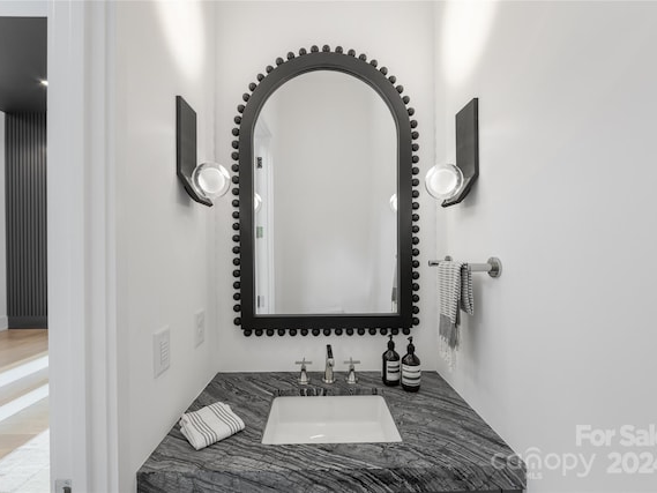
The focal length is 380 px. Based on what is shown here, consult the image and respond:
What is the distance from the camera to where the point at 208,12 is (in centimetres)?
142

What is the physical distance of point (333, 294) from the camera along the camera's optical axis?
4.91 feet

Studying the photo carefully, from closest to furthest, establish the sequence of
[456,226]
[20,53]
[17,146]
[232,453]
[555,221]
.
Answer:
[555,221], [232,453], [456,226], [20,53], [17,146]

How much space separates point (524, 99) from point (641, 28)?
12.7 inches

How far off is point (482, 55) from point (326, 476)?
3.95ft

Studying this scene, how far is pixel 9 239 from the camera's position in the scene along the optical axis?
4.40 meters

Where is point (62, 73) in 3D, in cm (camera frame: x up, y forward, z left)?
(33, 72, 51)

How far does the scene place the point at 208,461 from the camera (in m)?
0.90

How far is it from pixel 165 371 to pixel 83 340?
33cm

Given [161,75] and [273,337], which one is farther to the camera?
[273,337]

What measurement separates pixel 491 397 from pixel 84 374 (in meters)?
0.98

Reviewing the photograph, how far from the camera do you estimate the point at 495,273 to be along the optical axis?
1.01 metres

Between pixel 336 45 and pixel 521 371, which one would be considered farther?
pixel 336 45

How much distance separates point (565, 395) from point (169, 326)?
3.12 ft

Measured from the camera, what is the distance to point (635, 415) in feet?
1.89

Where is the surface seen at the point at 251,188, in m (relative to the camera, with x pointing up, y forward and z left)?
(0.22, 1.47, 0.30)

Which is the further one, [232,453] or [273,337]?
[273,337]

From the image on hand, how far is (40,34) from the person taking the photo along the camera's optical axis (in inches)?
110

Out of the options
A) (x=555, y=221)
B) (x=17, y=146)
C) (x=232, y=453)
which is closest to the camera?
(x=555, y=221)

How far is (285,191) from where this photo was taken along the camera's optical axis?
149 centimetres

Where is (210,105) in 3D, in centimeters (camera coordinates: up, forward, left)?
(54, 145, 46)

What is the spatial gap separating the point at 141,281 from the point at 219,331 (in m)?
0.68

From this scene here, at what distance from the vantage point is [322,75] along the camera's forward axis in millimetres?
1499
